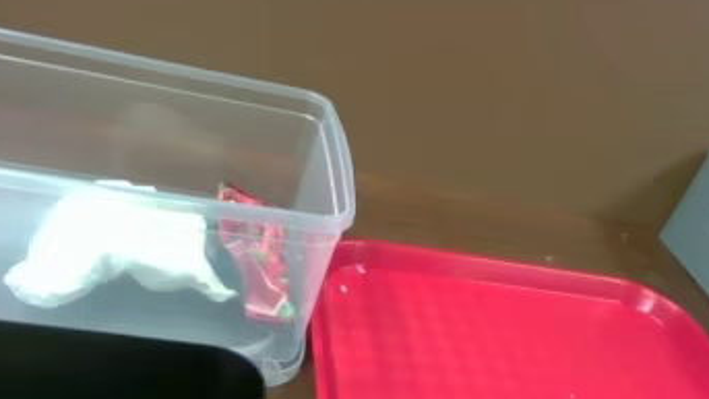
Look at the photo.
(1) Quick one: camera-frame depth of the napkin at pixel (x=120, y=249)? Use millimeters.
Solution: 306 mm
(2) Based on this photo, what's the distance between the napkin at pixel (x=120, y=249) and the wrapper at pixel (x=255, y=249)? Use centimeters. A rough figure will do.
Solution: 6 cm
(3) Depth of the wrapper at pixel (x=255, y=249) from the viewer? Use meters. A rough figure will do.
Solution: 0.31 m
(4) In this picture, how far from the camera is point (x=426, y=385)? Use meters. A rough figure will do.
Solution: 0.38 m
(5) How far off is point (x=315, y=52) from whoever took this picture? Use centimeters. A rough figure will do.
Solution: 58 cm
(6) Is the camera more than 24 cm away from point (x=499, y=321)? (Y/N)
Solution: Y
